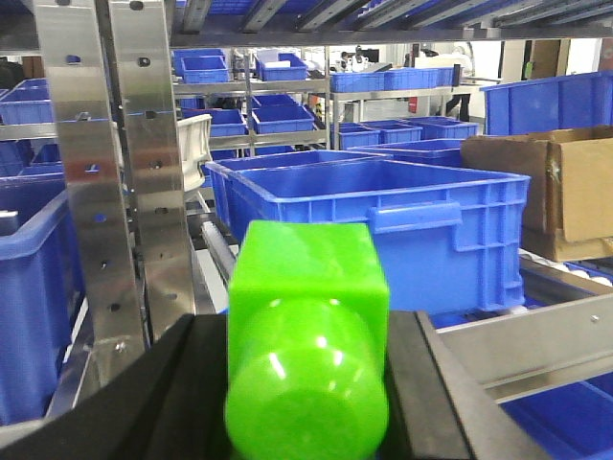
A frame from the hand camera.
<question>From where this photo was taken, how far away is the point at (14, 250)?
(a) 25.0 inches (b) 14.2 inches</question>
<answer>b</answer>
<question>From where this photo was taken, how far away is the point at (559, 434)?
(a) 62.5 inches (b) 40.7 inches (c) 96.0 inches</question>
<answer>b</answer>
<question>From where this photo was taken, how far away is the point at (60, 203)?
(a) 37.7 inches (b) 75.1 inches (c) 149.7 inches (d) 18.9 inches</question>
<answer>d</answer>
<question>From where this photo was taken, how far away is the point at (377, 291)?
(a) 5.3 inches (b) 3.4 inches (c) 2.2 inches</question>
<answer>b</answer>
